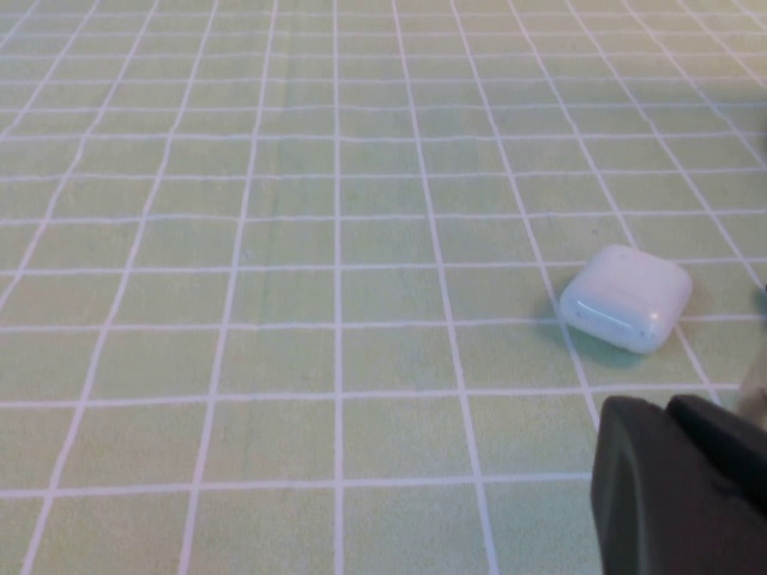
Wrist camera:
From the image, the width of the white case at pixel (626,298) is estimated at 4.3 centimeters.
